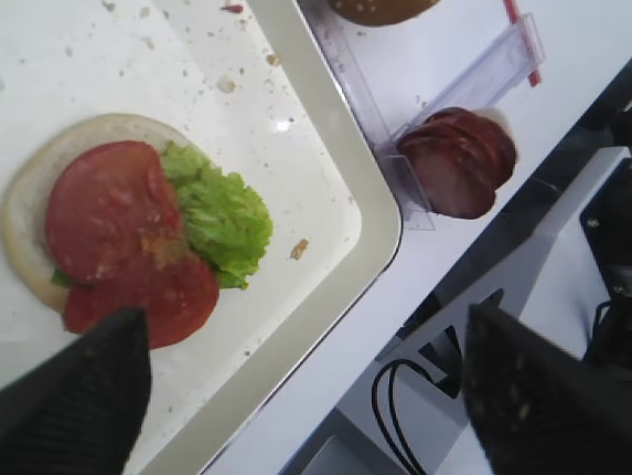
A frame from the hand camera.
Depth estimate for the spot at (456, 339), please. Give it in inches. 20.6 in
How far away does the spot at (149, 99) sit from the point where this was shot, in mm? 237 mm
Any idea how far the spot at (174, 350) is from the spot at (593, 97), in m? 0.396 m
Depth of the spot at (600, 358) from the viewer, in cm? 47.1 cm
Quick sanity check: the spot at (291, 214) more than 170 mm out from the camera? yes
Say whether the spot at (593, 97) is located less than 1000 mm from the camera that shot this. yes
